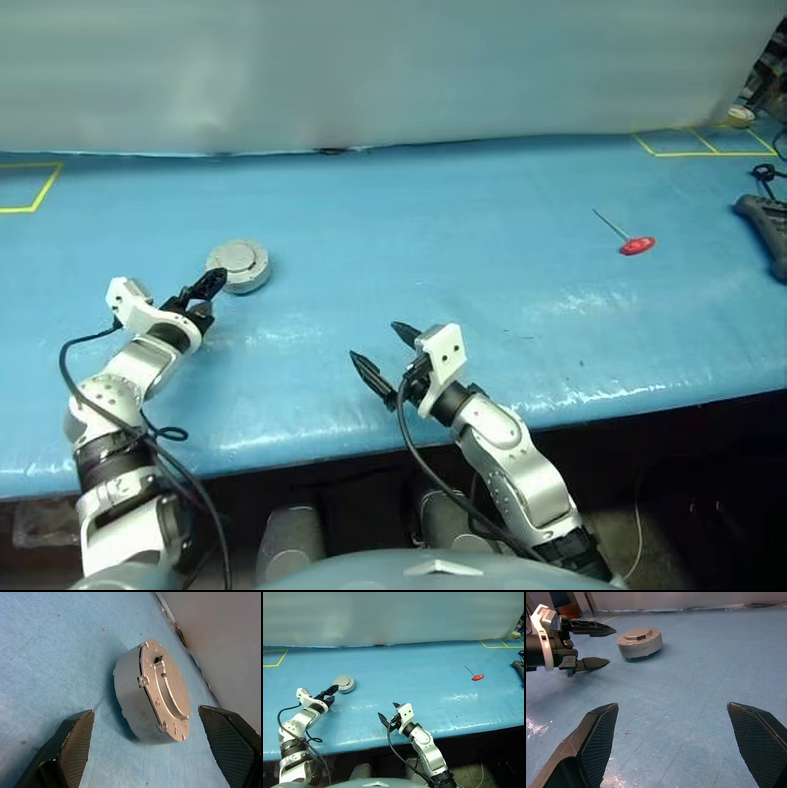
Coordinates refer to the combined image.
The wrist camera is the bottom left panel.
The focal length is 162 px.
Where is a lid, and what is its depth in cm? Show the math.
Pixel: (165, 690)
Opposite edges: (136, 646), (169, 742)
Size in the image = sqrt((169 - 136)^2 + (742 - 646)^2) = 102 px
Physical size ≈ 8.4 cm
Depth = focal length * physical size / size in the image = 162 * 8.4 / 102 = 13.3 cm
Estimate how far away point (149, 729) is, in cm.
12.3
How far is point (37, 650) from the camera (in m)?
0.100
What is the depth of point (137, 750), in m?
0.148
